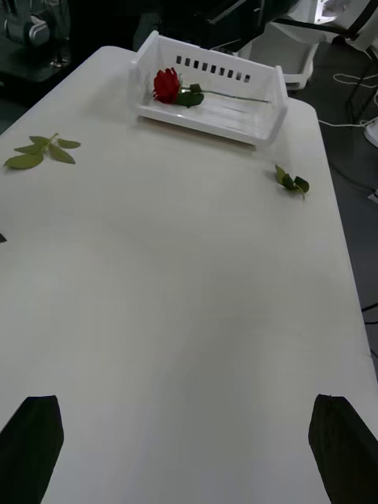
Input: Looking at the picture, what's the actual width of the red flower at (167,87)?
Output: 0.062 m
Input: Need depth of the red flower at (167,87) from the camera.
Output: 0.775 m
